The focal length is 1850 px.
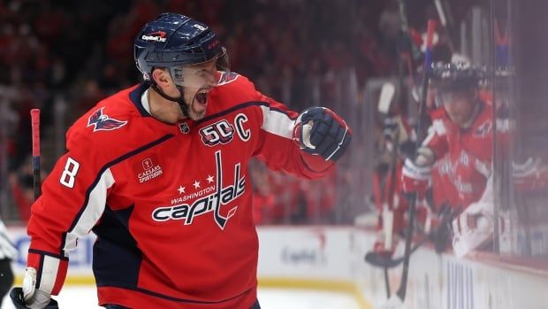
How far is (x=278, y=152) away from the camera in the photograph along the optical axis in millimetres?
5012

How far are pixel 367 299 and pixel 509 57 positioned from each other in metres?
6.17

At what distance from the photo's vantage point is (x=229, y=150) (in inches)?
181

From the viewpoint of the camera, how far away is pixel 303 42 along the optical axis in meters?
16.7

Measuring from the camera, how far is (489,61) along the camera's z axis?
4.81 metres

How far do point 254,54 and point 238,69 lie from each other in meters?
0.48

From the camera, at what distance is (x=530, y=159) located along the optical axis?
4.09m

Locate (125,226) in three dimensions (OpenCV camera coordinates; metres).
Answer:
(-0.36, 0.18, 4.52)

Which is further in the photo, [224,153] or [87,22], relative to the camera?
[87,22]

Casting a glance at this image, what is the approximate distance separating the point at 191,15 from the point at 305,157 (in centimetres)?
1435

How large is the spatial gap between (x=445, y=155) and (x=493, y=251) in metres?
1.03

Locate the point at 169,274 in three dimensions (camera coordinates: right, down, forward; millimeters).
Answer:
(-258, 296, 4555)

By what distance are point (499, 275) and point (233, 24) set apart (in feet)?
46.8

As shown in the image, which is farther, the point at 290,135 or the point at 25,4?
the point at 25,4

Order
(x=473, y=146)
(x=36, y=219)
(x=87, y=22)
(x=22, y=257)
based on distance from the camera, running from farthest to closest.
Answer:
(x=87, y=22), (x=22, y=257), (x=473, y=146), (x=36, y=219)

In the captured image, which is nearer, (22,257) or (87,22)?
(22,257)

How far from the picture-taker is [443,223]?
5.90 metres

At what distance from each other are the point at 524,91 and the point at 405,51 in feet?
11.0

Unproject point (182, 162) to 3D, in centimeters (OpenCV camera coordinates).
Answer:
(-22, 2, 445)

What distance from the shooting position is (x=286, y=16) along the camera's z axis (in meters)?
17.5

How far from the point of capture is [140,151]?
14.3 feet

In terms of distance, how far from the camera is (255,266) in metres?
4.90

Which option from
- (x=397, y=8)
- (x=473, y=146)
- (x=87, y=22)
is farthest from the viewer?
(x=87, y=22)
